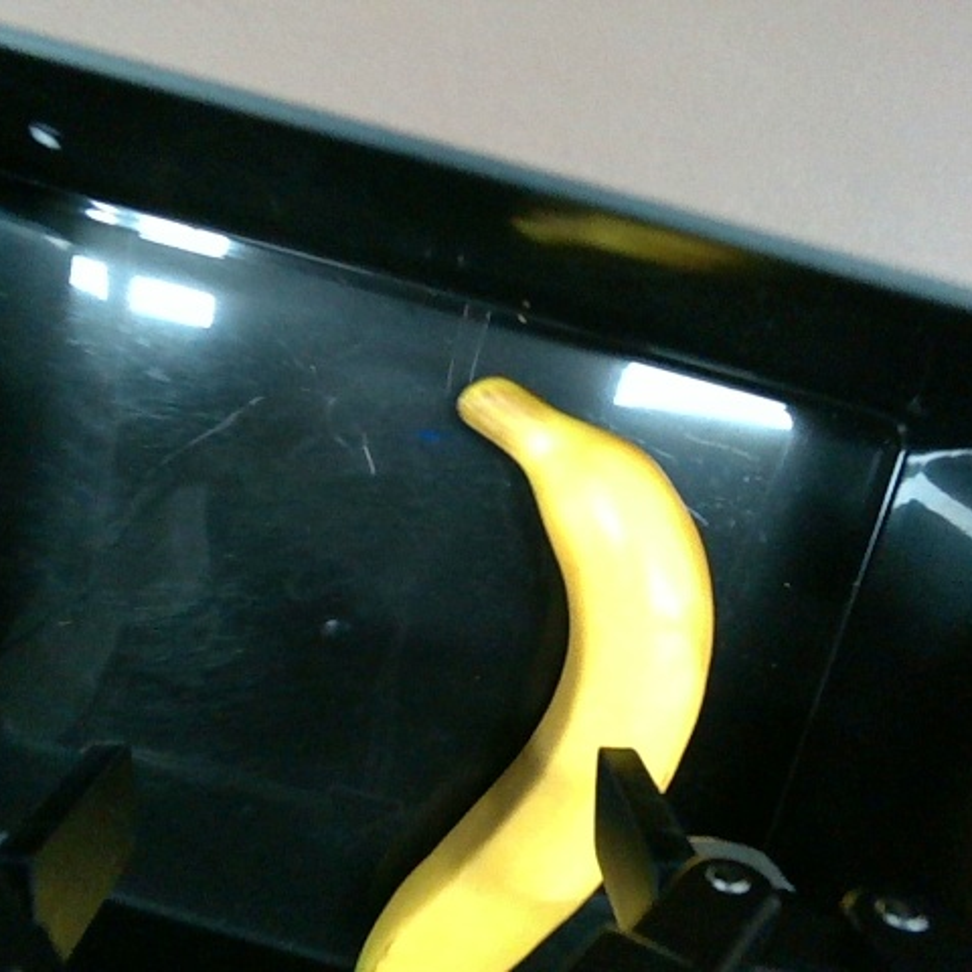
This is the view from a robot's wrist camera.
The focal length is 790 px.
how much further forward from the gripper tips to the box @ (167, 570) About 8.6 cm.
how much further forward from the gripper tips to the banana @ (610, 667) About 4.1 cm.
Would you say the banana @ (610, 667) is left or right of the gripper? Right.
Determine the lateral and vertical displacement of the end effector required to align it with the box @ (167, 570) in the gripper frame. Left: 6.7 cm, up: 3.1 cm.
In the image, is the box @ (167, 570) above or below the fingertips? Above.
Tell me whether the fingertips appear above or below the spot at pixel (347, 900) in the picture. Above.
